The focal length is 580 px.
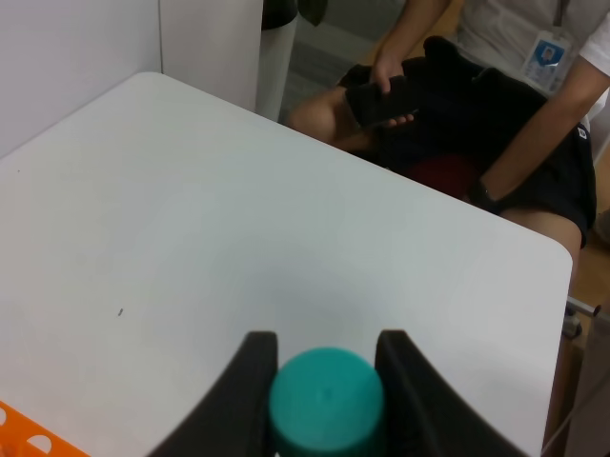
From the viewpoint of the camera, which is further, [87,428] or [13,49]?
[13,49]

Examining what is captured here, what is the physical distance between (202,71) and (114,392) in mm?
534

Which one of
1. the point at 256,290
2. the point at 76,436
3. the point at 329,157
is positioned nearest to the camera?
the point at 76,436

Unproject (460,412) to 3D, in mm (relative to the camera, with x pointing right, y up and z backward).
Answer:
(22, -26, -81)

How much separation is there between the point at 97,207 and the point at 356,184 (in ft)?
0.749

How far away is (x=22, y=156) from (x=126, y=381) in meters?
0.232

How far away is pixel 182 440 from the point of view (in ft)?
0.243

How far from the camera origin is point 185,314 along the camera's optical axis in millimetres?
401

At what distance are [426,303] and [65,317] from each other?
260 millimetres

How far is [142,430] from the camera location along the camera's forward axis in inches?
13.30

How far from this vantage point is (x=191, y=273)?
1.402 ft

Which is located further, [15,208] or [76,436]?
[15,208]

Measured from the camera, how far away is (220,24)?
2.570ft

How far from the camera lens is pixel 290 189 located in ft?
1.698

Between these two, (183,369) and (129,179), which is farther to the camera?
(129,179)

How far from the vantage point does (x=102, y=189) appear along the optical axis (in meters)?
0.473

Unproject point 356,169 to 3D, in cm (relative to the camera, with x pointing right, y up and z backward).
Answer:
(5.1, 5.2, -55.7)

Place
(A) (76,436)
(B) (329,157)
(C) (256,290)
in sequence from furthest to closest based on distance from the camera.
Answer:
1. (B) (329,157)
2. (C) (256,290)
3. (A) (76,436)

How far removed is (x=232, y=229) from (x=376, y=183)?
6.15 inches

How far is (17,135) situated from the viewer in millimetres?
491

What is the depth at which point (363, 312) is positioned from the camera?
0.432m

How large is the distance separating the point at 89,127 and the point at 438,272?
0.335 meters

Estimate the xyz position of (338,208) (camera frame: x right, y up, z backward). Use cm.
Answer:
(3.1, 1.4, -51.2)
